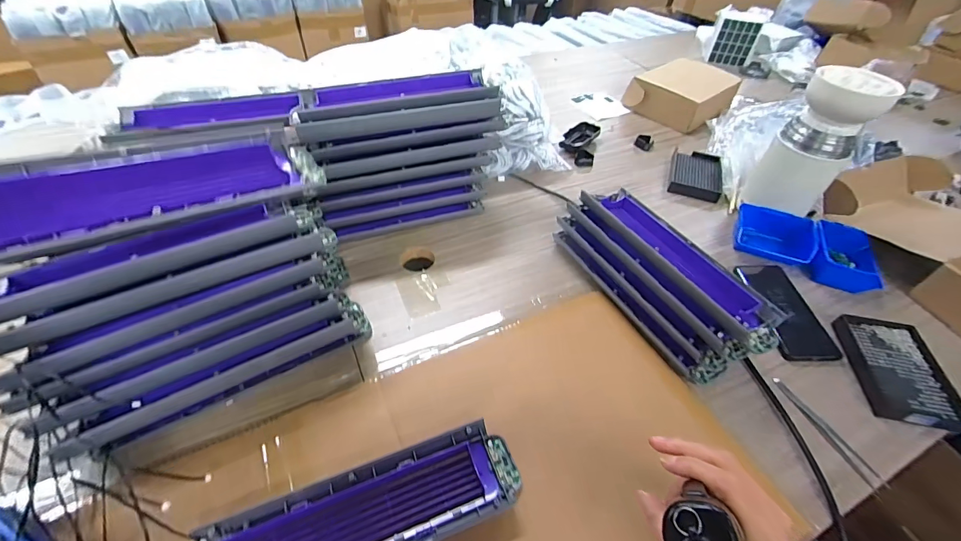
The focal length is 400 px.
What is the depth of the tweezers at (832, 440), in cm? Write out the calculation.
Opposite edges: (778, 378), (881, 487)
True span across the line of sight ≈ 16.8 cm
Span in the image = √((881 − 778)² + (487 − 378)²) = 150 px
Depth = focal length × true span ÷ span in the image = 400 × 16.8 ÷ 150 = 44.8 cm
